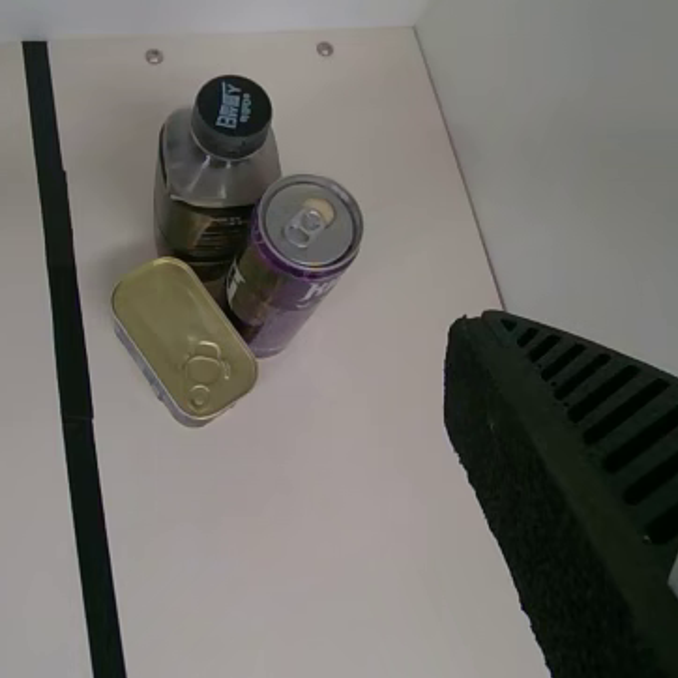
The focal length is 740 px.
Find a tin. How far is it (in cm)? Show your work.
Pixel: (184, 343)
Edges: (133, 269), (227, 407)
Span in pixels = sqrt((227 - 133)^2 + (407 - 269)^2) = 167 px
Actual span: about 10.1 cm
Distance from the camera = focal length * actual span / span in pixels = 740 * 10.1 / 167 = 44.8 cm
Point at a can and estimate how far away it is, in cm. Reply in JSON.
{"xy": [291, 257], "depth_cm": 36.1}
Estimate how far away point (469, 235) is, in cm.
56.2
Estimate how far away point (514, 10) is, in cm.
49.8
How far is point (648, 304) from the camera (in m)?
0.41
